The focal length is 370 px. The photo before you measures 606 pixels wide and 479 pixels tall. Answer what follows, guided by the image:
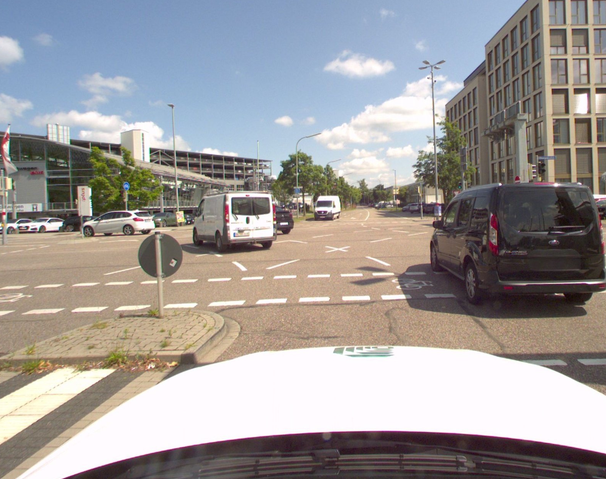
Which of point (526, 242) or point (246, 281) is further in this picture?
point (246, 281)

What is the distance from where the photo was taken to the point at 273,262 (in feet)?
33.5

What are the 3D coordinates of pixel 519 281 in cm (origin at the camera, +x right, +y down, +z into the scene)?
(275, 54, 442)

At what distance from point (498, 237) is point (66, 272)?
10.3m

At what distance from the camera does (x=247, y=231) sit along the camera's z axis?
12408 millimetres

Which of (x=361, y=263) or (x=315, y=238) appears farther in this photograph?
(x=315, y=238)

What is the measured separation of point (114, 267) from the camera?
10803mm

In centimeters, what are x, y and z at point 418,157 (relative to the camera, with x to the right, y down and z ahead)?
(1391, -967, 4238)

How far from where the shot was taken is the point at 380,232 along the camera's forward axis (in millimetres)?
17587

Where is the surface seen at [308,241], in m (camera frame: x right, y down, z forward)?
(0.30, 0.08, 14.98)

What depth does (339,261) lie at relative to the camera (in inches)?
384

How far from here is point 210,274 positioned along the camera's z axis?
9063 mm

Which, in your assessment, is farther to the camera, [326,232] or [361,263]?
[326,232]

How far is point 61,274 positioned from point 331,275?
22.5 ft

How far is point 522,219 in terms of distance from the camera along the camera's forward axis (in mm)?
4643

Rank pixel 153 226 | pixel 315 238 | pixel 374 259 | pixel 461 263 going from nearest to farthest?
1. pixel 461 263
2. pixel 374 259
3. pixel 315 238
4. pixel 153 226

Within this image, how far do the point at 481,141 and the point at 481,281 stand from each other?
63.1 meters

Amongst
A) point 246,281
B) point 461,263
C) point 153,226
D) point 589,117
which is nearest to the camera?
point 461,263

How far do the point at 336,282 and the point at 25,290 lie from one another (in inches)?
246

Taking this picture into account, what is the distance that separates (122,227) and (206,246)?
40.3ft

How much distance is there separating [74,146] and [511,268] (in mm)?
57314

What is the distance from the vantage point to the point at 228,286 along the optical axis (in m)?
7.68

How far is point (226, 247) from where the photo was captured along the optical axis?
499 inches
